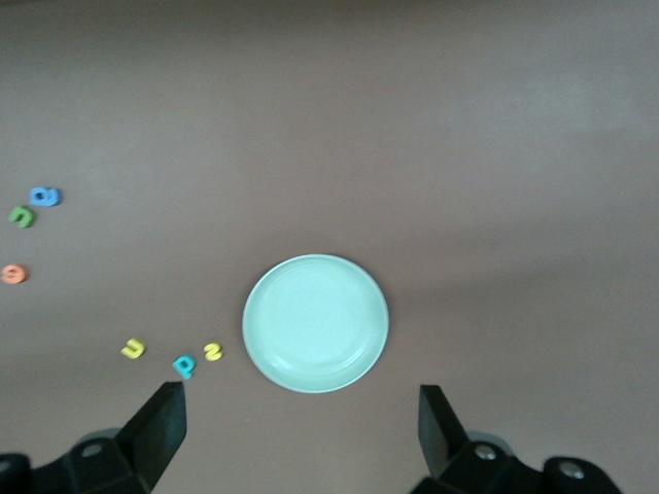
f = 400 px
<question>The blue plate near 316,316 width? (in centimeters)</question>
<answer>That'd be about 19.8 cm.</answer>
